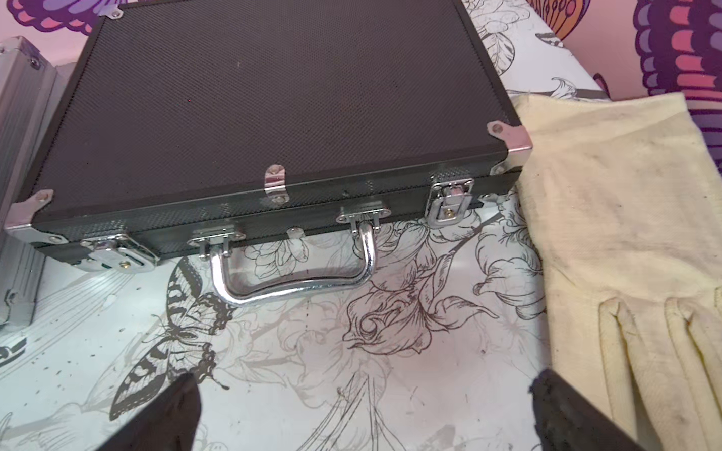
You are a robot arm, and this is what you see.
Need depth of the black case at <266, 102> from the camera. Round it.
0.22 m
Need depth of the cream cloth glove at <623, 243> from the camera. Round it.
0.20 m
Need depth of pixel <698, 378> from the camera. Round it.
0.17 m
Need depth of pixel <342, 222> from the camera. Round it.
0.23 m
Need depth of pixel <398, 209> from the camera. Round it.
0.22 m
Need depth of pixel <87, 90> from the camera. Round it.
0.23 m
